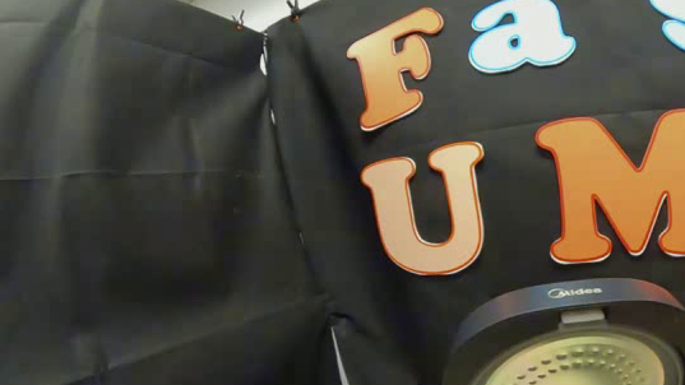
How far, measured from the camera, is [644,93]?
601 millimetres

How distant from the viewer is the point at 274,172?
1.19 meters

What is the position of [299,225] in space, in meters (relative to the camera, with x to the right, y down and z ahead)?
(-0.127, 0.102, 1.186)

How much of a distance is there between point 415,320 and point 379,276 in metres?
0.17

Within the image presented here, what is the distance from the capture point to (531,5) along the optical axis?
78.2 cm

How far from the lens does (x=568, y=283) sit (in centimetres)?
25.6

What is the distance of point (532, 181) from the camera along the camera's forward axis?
748 millimetres

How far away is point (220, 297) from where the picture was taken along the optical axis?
882mm

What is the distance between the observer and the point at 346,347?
1.12 m

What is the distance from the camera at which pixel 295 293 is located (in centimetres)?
107.6

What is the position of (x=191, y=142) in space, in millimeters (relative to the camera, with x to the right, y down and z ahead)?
(-378, -154, 960)

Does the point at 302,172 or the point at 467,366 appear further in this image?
the point at 302,172

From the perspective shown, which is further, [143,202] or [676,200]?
[143,202]

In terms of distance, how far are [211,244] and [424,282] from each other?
0.52 m

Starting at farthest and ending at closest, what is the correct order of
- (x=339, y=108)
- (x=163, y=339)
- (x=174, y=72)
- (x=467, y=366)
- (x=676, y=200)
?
(x=339, y=108) → (x=174, y=72) → (x=163, y=339) → (x=676, y=200) → (x=467, y=366)

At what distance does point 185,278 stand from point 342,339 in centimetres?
53.8

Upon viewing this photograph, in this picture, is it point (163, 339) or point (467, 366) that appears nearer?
point (467, 366)

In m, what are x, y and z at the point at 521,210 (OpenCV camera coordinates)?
(0.356, 0.035, 0.761)

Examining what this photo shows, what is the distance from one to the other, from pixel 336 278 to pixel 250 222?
0.31 m

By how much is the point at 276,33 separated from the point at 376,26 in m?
0.42

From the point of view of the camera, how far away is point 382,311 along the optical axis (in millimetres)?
1069

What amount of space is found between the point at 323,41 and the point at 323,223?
2.077 feet

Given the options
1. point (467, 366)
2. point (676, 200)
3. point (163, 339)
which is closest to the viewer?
point (467, 366)
